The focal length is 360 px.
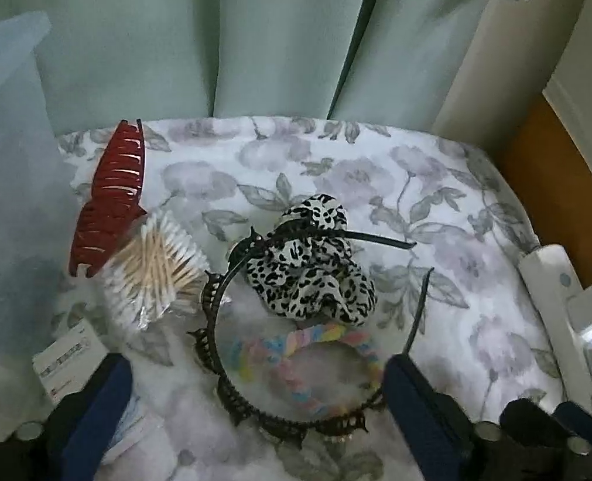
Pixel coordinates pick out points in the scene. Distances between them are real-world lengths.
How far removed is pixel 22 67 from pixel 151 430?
215 millimetres

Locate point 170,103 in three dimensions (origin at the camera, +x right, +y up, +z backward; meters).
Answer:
(-0.113, 0.128, -0.300)

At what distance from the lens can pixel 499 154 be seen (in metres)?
0.38

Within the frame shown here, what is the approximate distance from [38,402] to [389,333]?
9.20 inches

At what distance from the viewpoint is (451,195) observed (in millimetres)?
323

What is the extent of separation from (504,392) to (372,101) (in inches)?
11.01

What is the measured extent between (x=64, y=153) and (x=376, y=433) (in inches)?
13.91

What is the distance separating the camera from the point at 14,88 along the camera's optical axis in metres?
0.13

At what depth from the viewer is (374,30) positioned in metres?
0.25

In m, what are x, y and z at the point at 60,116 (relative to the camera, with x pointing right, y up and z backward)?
(-0.214, 0.119, -0.266)

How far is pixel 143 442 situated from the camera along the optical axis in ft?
0.55

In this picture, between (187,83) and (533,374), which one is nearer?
(533,374)

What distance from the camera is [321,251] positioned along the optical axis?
9.05 inches

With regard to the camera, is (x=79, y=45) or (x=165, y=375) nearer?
(x=165, y=375)

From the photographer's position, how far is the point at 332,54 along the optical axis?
271 millimetres

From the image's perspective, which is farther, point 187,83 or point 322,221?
point 187,83

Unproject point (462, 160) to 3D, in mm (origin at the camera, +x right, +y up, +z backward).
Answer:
(188, 90, -365)

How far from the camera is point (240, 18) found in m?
0.23

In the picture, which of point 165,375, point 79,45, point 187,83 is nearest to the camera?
point 165,375

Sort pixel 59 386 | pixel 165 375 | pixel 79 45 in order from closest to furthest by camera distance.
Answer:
pixel 59 386 < pixel 165 375 < pixel 79 45

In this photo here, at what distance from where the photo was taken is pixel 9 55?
112 millimetres

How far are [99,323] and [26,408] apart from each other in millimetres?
77
